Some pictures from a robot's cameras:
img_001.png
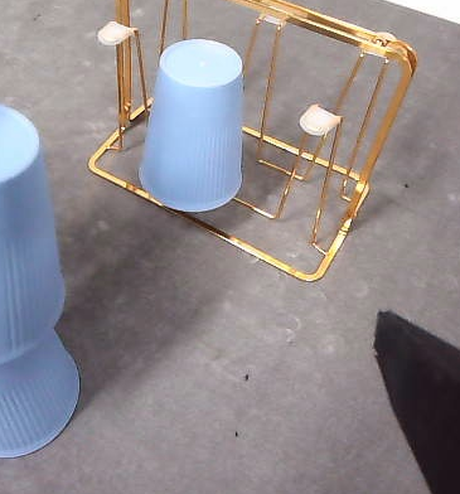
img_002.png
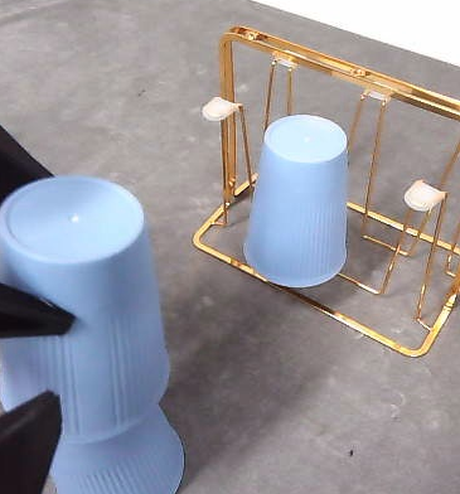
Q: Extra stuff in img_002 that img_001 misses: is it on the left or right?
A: left
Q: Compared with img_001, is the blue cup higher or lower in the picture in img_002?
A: lower
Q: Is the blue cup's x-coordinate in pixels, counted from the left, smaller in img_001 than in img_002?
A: yes
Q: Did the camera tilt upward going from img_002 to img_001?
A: no
